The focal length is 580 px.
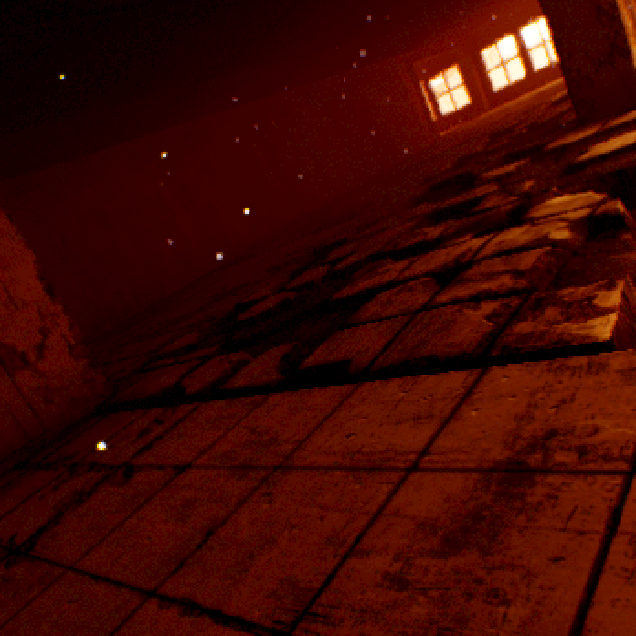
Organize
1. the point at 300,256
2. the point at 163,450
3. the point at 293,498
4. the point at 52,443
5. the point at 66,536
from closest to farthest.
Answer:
the point at 293,498
the point at 66,536
the point at 163,450
the point at 52,443
the point at 300,256

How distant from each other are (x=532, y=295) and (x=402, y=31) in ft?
41.6

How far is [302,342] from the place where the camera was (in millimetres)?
3546

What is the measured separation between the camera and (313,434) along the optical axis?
208cm

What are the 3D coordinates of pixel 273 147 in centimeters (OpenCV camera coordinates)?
(-98, -373, 1308)

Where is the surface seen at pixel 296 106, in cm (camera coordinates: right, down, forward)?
(-48, -488, 1387)

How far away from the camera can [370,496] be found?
60.5 inches

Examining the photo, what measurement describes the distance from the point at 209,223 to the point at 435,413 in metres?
10.2

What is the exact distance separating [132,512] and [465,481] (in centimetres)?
133

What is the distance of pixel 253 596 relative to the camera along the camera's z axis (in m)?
1.36

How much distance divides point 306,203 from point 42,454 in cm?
1055

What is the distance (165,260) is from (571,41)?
24.1ft

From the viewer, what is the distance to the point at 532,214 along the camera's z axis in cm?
362

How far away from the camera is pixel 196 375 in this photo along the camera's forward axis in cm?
366

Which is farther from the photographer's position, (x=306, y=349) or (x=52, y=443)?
(x=52, y=443)

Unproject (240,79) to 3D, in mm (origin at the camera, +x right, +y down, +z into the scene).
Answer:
(-1281, -3924, 9887)

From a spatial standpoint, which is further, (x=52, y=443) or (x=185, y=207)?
(x=185, y=207)

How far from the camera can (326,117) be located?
1456 centimetres

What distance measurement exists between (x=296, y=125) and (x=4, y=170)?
23.5 feet

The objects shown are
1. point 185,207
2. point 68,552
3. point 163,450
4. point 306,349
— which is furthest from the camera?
point 185,207

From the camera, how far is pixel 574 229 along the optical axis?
3.01 m

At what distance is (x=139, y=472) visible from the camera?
253 cm

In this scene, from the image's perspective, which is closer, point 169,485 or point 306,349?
point 169,485
